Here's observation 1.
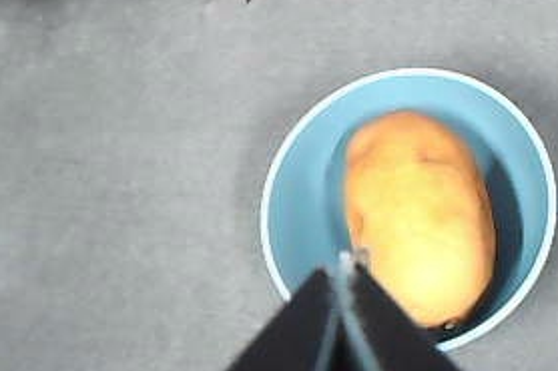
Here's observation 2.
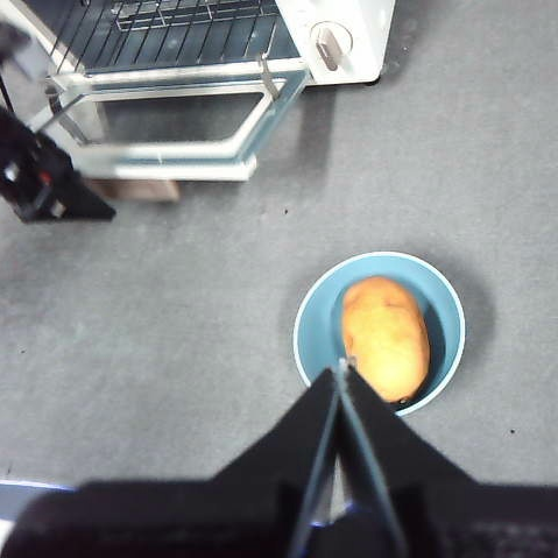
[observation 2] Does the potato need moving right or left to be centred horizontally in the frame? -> left
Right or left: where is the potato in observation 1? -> right
